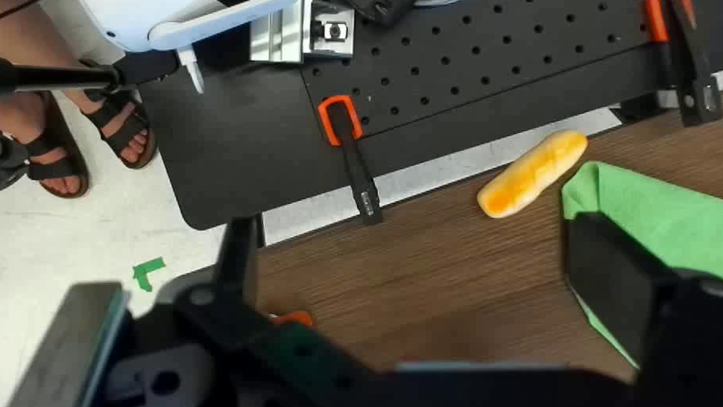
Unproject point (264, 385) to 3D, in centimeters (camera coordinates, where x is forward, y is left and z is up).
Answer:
(9.1, 1.5, -2.8)

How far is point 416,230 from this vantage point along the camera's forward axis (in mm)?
533

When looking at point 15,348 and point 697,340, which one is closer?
point 697,340

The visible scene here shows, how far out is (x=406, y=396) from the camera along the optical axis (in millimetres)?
80

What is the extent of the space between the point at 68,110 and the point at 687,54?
1.209 m

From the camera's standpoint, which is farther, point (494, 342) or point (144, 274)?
point (144, 274)

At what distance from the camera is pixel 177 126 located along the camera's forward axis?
1.673 ft

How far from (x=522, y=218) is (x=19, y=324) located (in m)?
1.283

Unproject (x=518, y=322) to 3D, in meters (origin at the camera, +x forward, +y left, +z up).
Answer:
(0.549, -0.143, -0.109)

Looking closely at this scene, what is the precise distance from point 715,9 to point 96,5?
0.489 m

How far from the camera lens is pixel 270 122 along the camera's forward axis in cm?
51.0

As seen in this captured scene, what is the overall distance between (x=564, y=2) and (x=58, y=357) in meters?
0.498

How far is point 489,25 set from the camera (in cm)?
49.7

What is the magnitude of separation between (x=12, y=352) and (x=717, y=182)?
1.458 m

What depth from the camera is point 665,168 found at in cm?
53.5

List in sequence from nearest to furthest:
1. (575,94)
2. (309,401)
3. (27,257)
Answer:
(309,401), (575,94), (27,257)

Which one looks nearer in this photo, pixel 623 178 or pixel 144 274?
pixel 623 178

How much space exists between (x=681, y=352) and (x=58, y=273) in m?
1.452

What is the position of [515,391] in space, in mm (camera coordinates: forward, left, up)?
(94, -24, -29)

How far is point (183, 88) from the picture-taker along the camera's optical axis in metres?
0.504

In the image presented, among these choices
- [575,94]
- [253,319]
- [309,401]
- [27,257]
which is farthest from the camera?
[27,257]

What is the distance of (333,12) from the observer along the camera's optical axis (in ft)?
1.585

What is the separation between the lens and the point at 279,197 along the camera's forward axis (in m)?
0.523
